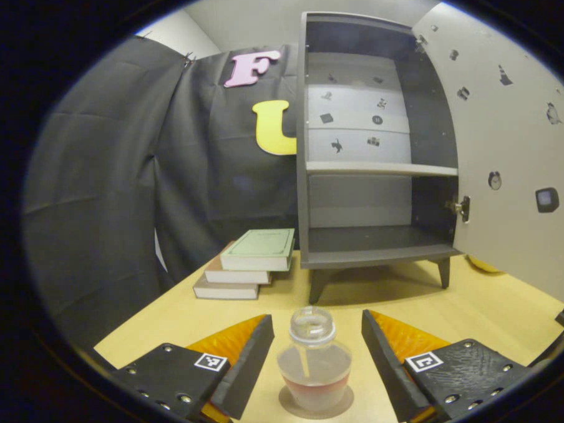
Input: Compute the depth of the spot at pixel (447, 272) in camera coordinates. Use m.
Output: 0.336 meters.
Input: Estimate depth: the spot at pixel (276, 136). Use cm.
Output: 80.3 centimeters.
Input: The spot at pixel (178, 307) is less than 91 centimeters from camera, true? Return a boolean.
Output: True
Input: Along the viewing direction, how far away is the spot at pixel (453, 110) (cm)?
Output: 27.6 centimeters.
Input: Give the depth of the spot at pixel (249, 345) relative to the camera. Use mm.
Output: 95 millimeters.
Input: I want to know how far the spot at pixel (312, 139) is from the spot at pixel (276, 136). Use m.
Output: 0.231 meters.
